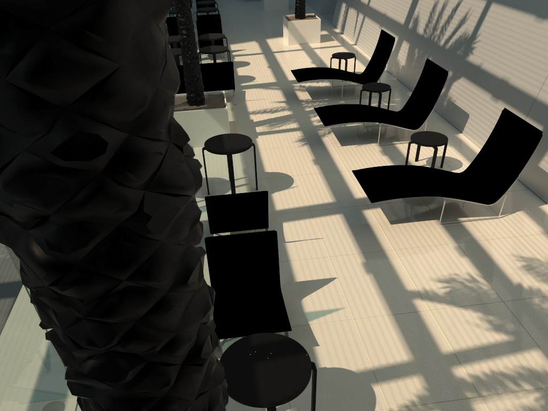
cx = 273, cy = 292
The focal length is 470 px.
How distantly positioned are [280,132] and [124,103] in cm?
888

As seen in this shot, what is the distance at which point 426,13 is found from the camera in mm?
10049

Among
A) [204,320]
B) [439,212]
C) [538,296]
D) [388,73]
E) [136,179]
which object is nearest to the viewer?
[136,179]

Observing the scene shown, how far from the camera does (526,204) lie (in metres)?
6.52

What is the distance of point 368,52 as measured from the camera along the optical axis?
513 inches

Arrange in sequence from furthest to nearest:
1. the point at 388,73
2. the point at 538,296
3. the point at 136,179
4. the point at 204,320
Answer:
1. the point at 388,73
2. the point at 538,296
3. the point at 204,320
4. the point at 136,179

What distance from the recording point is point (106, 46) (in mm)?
398

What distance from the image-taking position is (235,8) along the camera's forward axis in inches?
778

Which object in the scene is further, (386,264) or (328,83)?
(328,83)

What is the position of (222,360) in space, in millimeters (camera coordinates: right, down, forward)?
(-376, 501, 3431)

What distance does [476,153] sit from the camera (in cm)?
784

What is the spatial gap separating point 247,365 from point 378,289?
2.33m

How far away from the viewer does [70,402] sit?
3.97 m

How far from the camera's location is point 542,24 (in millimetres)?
6772

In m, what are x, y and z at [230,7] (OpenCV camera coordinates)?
(-1.86, -12.15, 19.92)

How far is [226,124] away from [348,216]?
10.7 feet

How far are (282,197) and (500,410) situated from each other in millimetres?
4222

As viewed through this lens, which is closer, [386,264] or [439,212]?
[386,264]

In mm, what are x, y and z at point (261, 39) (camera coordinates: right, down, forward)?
(-404, -8110, 14989)

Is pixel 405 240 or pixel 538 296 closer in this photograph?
pixel 538 296

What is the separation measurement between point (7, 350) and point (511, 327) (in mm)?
4424

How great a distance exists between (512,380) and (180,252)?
4.31 m

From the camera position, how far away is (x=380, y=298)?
5.08 metres
